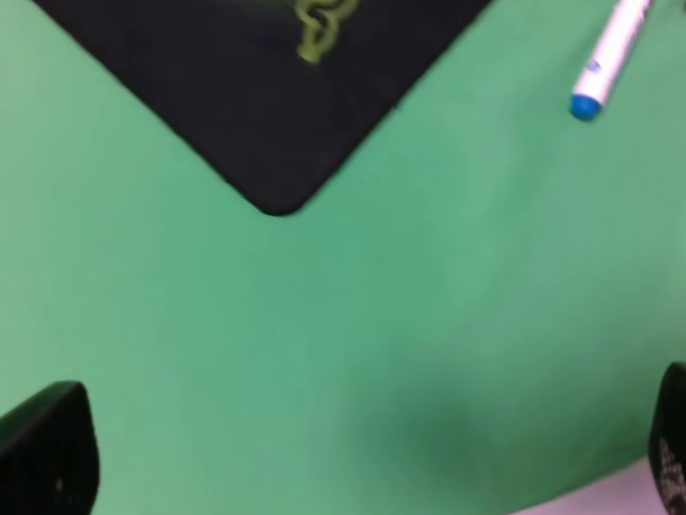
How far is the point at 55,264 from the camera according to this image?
33.3 centimetres

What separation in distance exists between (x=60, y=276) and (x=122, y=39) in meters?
0.119

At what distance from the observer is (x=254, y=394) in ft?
1.129

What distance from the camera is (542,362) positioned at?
36.1 centimetres

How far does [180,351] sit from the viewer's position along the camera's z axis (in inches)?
13.38

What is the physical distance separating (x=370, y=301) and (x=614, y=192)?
5.63 inches

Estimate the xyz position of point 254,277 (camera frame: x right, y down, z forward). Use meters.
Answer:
(-0.044, 0.010, 0.343)

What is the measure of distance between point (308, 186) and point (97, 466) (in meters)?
0.233

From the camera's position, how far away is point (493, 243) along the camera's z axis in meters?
0.357

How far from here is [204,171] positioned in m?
0.340

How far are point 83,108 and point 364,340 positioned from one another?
179 millimetres

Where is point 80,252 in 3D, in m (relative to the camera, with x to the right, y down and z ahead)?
(-0.127, -0.002, 0.334)

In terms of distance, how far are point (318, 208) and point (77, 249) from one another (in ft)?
0.391

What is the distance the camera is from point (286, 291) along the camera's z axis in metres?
0.345

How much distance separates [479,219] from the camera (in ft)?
1.168

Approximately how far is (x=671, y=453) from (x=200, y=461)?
0.267 meters

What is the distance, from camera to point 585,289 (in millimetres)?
363

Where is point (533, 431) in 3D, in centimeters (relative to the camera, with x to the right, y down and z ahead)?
(10.0, 9.2, 36.1)
